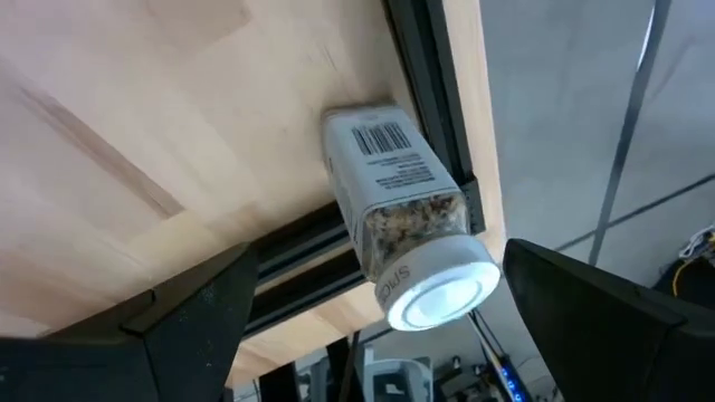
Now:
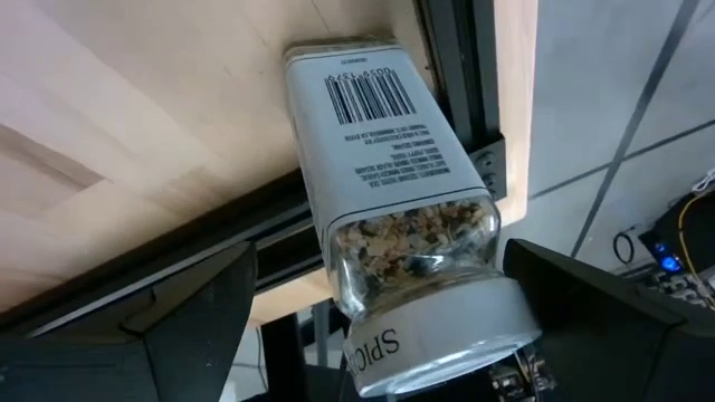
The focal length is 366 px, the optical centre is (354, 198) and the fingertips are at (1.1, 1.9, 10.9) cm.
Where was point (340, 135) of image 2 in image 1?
[364, 162]
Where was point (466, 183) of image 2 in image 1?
[445, 185]
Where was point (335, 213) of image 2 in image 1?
[366, 205]
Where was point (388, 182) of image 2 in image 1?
[396, 186]
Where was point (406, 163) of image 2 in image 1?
[407, 175]
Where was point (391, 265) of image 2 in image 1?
[402, 234]
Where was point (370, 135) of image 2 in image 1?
[383, 161]
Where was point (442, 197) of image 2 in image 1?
[431, 193]
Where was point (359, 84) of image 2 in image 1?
[374, 131]
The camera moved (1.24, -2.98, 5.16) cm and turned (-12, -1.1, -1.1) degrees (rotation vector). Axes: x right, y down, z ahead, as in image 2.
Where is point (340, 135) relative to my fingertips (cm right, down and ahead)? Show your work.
Same point in image 1: (364, 162)
Lens distortion: small
Corrected for the turn = (364, 162) rotated by (12, 1.1, 1.1) degrees = (373, 82)
Shift in y = 82 - 135 = -53 px
Pixels from centre = 82 - 198 = -116 px
Depth = (focal length * move down - pixels from centre * move ahead) / shift = (366 * (-2.98) - (-116) * 5.16) / (-53) = (-1090.68 - (-598.56)) / (-53) = -492.12 / (-53) = 9.3 cm
Right of the camera = (x - centre x) * depth / focal length = (340 - 354) * 9.3 / 366 = -0.4 cm
Down from the camera = (y - centre y) * depth / focal length = (135 - 198) * 9.3 / 366 = -1.6 cm
From the fingertips = (right, down, depth) - fingertips = (-0.4, -1.6, 9.3) - (1.1, 1.9, 10.9) = (-1.5, -3.5, -1.6) cm
Is that point where the fingertips would close? no
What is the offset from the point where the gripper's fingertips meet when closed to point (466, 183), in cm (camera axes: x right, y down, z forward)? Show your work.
Same point in image 1: (445, 185)
Lens distortion: small
Corrected for the turn = (445, 185) rotated by (12, 1.1, 1.1) degrees = (456, 108)
Shift in y = 108 - 183 = -75 px
Pixels from centre = 108 - 198 = -90 px
Depth = (focal length * move down - pixels from centre * move ahead) / shift = (366 * (-2.98) - (-90) * 5.16) / (-75) = (-1090.68 - (-464.4)) / (-75) = -626.28 / (-75) = 8.4 cm
Right of the camera = (x - centre x) * depth / focal length = (466 - 354) * 8.4 / 366 = 2.6 cm
Down from the camera = (y - centre y) * depth / focal length = (183 - 198) * 8.4 / 366 = -0.3 cm
From the fingertips = (right, down, depth) - fingertips = (2.6, -0.3, 8.4) - (1.1, 1.9, 10.9) = (1.5, -2.2, -2.5) cm
Is that point where the fingertips would close? no
